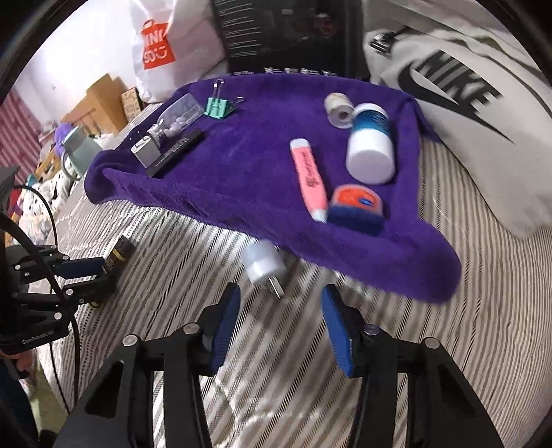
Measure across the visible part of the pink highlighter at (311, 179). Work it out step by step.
Actual size ≈ 1.6 cm
Opposite edges: (300, 183), (321, 177)
Apparent size = sqrt((321 - 300)^2 + (183 - 177)^2) = 22 px
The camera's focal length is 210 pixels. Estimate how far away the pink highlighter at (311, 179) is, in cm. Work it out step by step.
Depth = focal length * actual size / apparent size = 210 * 1.6 / 22 = 15.3 cm
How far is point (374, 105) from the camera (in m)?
0.153
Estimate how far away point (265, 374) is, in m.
0.106
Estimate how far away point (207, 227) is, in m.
0.161
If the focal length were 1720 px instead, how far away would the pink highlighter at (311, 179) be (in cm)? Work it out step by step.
Depth = focal length * actual size / apparent size = 1720 * 1.6 / 22 = 125.1 cm
